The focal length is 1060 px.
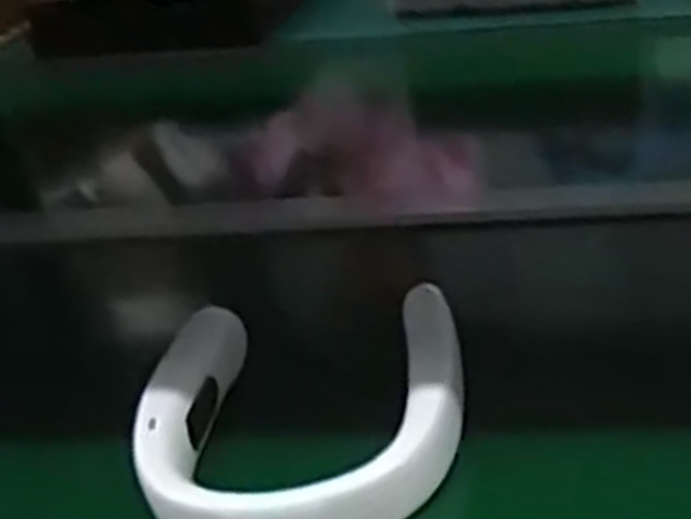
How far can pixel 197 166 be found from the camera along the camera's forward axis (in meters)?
2.09

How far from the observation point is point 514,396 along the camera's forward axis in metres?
2.17

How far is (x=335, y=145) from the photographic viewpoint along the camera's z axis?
1890 mm

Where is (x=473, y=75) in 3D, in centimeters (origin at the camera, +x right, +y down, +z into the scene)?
(17.7, -24.5, 142.9)

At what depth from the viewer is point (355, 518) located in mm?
574

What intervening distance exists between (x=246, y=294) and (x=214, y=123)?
73.1 centimetres

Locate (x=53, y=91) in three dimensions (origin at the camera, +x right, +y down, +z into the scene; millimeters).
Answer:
(-363, -214, 1492)

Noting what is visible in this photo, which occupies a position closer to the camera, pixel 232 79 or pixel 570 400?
pixel 232 79

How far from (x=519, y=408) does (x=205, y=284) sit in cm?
68.5

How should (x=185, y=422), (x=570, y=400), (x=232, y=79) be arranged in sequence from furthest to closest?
(x=570, y=400), (x=232, y=79), (x=185, y=422)

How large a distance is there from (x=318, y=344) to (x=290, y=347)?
0.06m

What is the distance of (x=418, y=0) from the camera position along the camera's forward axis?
4.451ft

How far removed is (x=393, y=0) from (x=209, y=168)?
83.5 centimetres

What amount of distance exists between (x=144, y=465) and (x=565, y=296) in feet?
5.12

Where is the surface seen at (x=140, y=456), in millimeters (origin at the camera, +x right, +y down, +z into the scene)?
(-110, 111, 619)

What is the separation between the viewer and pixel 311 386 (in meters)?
2.28

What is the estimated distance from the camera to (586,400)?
6.579 feet

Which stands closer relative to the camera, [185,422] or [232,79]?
[185,422]

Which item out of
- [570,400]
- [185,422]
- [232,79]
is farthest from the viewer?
[570,400]

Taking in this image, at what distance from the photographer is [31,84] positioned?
4.883ft

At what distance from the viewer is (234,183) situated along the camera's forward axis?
1975mm

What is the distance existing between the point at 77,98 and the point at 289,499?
1.05 m
